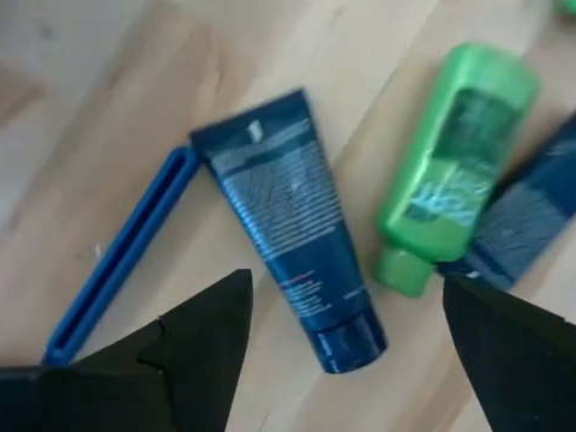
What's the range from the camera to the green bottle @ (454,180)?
Roughly 14.4 cm.
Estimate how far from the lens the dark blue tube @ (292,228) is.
Roughly 13.7 cm.
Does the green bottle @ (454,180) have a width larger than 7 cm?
No.
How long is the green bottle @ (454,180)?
Roughly 9.8 cm.
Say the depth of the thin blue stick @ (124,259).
Roughly 13.5 cm.
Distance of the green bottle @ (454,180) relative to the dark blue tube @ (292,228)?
Roughly 6.3 cm.
